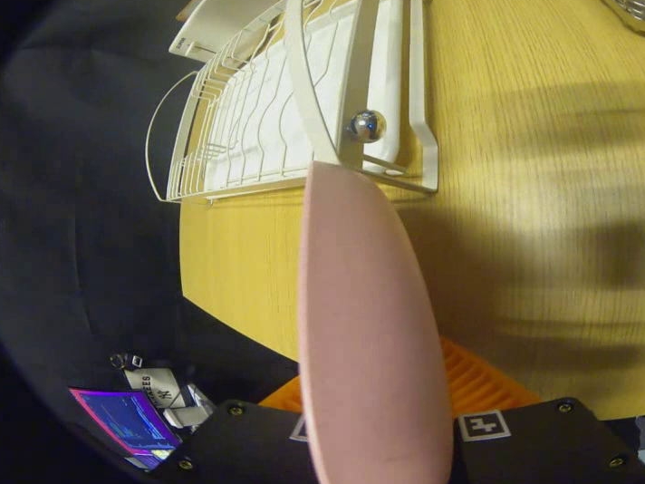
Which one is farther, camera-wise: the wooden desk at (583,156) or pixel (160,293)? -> Pixel (160,293).
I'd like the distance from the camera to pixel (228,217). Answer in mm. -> 418 millimetres.
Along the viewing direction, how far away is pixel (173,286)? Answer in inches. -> 35.4 inches.
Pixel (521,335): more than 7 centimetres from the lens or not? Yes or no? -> Yes.
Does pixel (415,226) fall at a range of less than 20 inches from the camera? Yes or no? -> Yes.
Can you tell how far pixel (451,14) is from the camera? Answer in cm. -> 16.4 centimetres.
